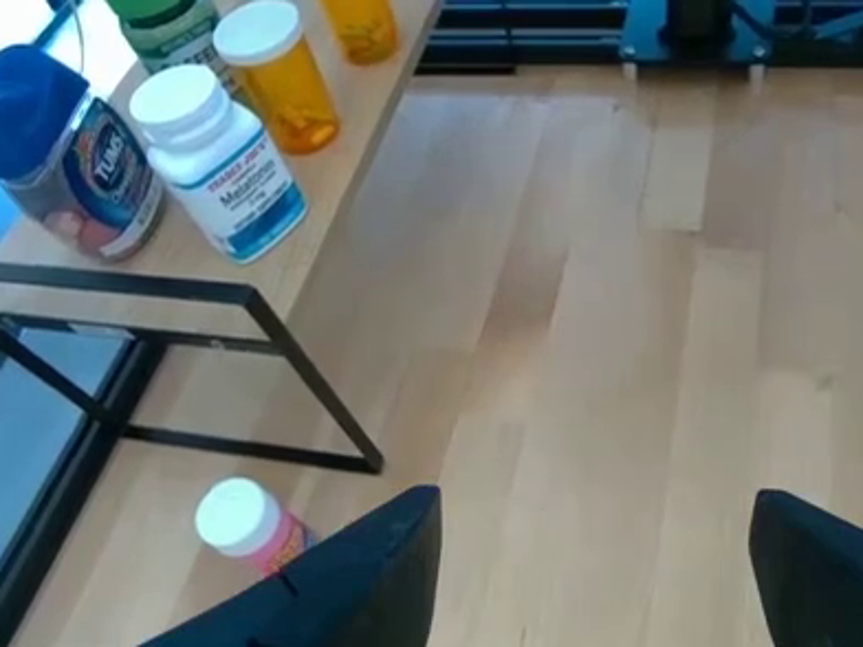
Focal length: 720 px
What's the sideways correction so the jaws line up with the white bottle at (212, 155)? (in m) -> left 0.152 metres
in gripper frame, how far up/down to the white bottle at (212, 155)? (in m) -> up 0.051 metres
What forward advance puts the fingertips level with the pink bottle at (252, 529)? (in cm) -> 22.3 centimetres
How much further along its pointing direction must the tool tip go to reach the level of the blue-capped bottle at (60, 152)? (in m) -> 0.242 metres
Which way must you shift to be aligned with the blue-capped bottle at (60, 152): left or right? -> left
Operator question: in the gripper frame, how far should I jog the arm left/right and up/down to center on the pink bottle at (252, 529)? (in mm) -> left 156 millimetres, then down 130 millimetres
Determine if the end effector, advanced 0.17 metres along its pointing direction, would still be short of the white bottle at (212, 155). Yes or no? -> yes
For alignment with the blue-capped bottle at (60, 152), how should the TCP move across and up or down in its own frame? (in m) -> left 0.226 metres, then up 0.052 metres
